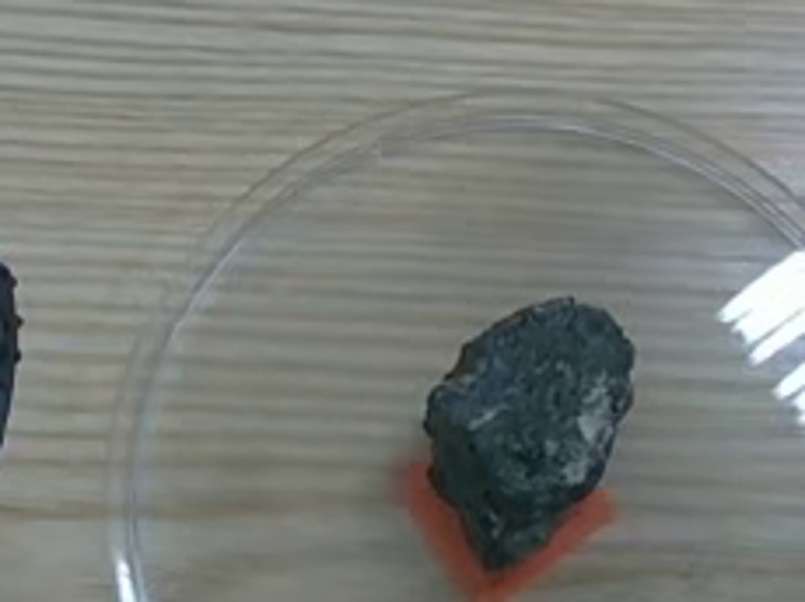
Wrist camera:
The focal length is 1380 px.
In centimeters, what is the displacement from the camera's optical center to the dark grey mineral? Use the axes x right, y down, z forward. [1.1, 1.3, 14.7]
